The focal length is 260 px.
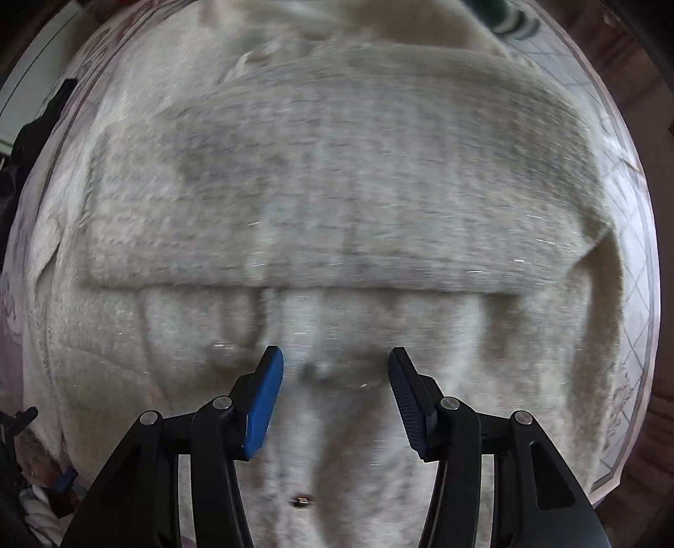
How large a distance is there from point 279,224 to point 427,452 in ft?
0.375

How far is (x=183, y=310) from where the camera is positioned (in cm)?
12.4

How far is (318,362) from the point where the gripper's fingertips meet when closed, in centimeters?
1.3

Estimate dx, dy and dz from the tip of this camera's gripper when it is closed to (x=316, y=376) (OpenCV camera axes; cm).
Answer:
(-1.1, 0.6, -1.0)

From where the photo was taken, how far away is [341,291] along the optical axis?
0.121 m

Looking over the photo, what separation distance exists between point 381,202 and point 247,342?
9.4 cm

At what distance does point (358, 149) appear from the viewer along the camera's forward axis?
0.403 ft

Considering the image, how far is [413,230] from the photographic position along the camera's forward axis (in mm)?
118

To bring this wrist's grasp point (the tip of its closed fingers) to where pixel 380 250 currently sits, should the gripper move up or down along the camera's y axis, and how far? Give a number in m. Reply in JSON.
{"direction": "up", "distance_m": 0.054}

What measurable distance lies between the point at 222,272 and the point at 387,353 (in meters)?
0.090

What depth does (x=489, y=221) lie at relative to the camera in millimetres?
116

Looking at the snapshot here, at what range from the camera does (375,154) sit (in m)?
0.122

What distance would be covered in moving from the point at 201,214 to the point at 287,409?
11.4 centimetres

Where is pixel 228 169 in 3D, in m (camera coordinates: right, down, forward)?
(-0.061, -0.067, 0.128)

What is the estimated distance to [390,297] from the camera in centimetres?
11.9

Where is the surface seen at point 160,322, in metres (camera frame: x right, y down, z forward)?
(-0.101, 0.020, 0.124)

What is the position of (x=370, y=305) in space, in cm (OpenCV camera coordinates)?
(1.5, 0.8, 11.9)

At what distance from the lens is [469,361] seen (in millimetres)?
114

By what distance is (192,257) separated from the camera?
0.410 feet

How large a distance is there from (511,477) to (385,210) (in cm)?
11.9

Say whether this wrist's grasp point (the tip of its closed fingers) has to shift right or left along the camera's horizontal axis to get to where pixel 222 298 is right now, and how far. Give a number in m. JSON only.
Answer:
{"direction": "left", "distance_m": 0.059}
